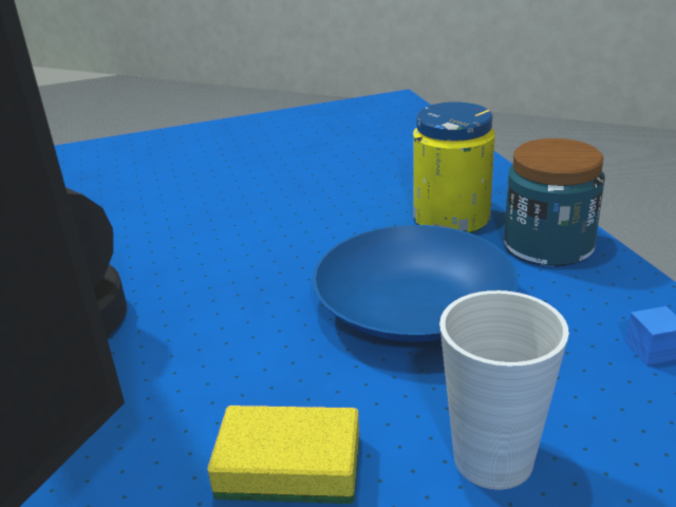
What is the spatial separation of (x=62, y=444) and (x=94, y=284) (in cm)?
25.0

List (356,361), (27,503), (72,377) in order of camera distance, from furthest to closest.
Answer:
(356,361)
(27,503)
(72,377)

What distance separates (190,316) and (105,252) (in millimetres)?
95

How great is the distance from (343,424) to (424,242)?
25.8 cm

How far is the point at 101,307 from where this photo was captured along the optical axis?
0.61m

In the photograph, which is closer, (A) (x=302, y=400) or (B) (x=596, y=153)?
(A) (x=302, y=400)

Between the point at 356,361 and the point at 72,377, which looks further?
the point at 356,361

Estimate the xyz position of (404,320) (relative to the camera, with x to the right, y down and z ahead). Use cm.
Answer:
(5.6, 5.7, 61.4)

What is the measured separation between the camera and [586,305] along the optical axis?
62.5 centimetres

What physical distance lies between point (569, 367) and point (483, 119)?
25.9 centimetres

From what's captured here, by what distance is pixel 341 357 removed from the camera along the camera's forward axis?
58.2cm

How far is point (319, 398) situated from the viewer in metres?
0.54

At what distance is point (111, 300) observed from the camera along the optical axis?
617mm

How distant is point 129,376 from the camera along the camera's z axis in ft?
1.89

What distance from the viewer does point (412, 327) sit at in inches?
23.80

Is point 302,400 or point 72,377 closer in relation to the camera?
point 72,377

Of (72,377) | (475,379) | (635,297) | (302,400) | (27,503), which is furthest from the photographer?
(635,297)

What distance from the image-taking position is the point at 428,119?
0.70m

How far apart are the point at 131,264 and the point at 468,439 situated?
1.380 ft

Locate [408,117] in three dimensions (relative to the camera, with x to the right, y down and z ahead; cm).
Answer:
(10.3, -19.8, 105.0)

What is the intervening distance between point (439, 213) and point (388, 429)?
281 millimetres

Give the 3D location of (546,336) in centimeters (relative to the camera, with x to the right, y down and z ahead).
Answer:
(12.9, 5.1, 44.3)

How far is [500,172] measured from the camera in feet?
2.85
